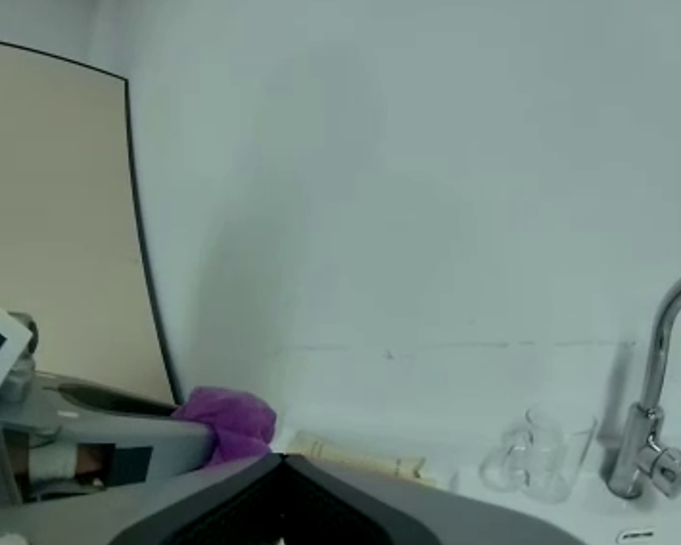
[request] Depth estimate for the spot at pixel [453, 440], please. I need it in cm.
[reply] 36.5 cm.
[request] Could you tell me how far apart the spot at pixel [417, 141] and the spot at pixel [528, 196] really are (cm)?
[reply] 16.4 cm.
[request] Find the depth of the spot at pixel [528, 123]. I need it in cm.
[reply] 34.8 cm.
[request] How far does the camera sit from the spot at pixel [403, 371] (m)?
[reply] 0.404 m.
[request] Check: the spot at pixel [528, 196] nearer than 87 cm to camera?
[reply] Yes.
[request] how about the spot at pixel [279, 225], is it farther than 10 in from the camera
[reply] Yes.
